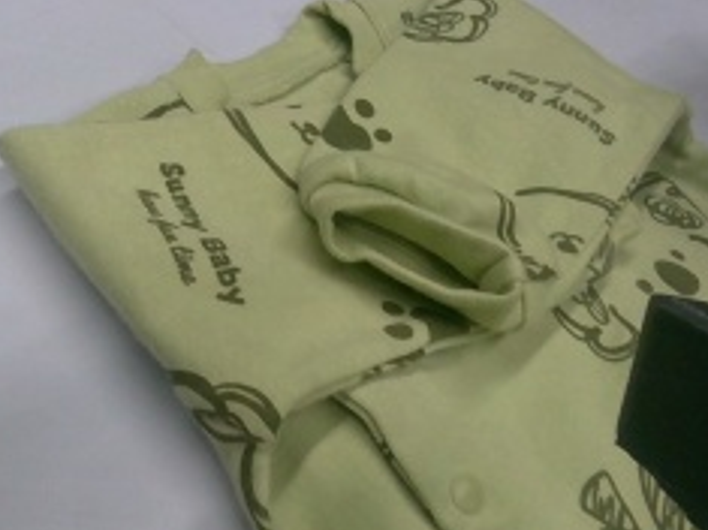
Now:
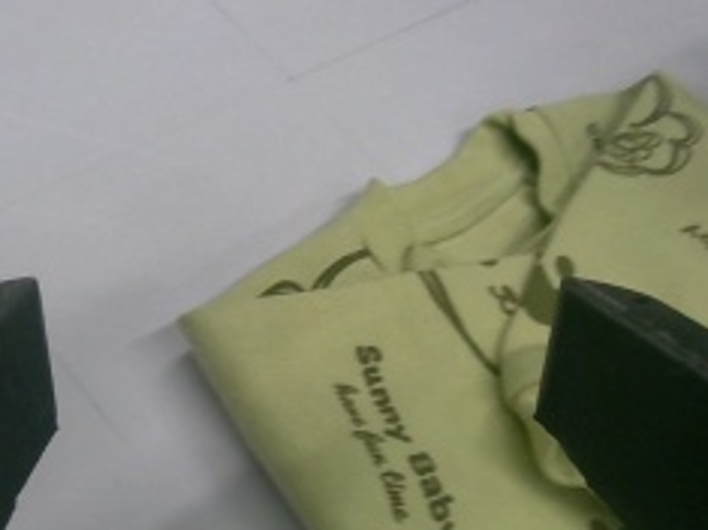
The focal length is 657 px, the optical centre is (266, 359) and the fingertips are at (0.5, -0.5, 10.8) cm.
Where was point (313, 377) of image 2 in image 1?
[116, 182]
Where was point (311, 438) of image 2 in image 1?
[107, 221]
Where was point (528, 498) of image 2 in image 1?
[321, 279]
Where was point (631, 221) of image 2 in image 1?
[429, 74]
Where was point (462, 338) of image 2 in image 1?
[264, 160]
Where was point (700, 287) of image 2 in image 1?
[488, 119]
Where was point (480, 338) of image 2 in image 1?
[281, 161]
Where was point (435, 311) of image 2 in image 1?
[238, 139]
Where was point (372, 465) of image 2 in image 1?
[162, 241]
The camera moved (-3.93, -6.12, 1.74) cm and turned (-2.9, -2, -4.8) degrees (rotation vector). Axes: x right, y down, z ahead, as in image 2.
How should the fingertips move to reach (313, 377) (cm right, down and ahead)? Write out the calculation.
Same point in image 1: (116, 182)
Lens distortion: small
Without the rotation = (116, 182) rotated by (2.9, 2, 4.8) degrees = (155, 136)
Parallax in y = 136 − 377 = -241 px
Pixels from centre = 136 − 359 = -223 px
Depth = (focal length × move down − pixels from centre × move ahead) ÷ parallax = (657 × (-6.12) − (-223) × 1.74) ÷ (-241) = (-4020.84 − (-388.02)) ÷ (-241) = -3632.82 ÷ (-241) = 15.1 cm
Right of the camera = (x − centre x) × depth ÷ focal length = (313 − 266) × 15.1 ÷ 657 = 1.1 cm
Down from the camera = (y − centre y) × depth ÷ focal length = (377 − 359) × 15.1 ÷ 657 = 0.4 cm
Offset = (right, down, depth) − fingertips = (1.1, 0.4, 15.1) − (0.5, -0.5, 10.8) = (0.6, 0.9, 4.3) cm
Would the fingertips close on that exact spot? no
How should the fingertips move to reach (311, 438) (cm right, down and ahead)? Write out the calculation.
Same point in image 1: (107, 221)
Lens distortion: small
Without the rotation = (107, 221) rotated by (2.9, 2, 4.8) degrees = (143, 175)
Parallax in y = 175 − 438 = -263 px
Pixels from centre = 175 − 359 = -184 px
Depth = (focal length × move down − pixels from centre × move ahead) ÷ parallax = (657 × (-6.12) − (-184) × 1.74) ÷ (-263) = (-4020.84 − (-320.16)) ÷ (-263) = -3700.68 ÷ (-263) = 14.1 cm
Right of the camera = (x − centre x) × depth ÷ focal length = (311 − 266) × 14.1 ÷ 657 = 1.0 cm
Down from the camera = (y − centre y) × depth ÷ focal length = (438 − 359) × 14.1 ÷ 657 = 1.7 cm
Offset = (right, down, depth) − fingertips = (1.0, 1.7, 14.1) − (0.5, -0.5, 10.8) = (0.5, 2.2, 3.3) cm
Would the fingertips close on that exact spot? no
